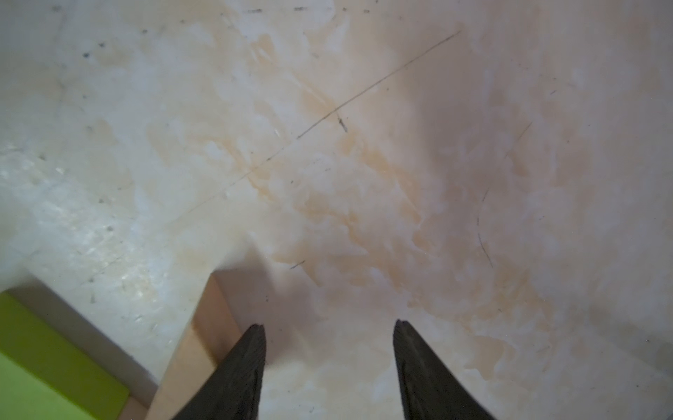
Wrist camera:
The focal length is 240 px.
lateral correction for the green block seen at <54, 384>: 97 mm left
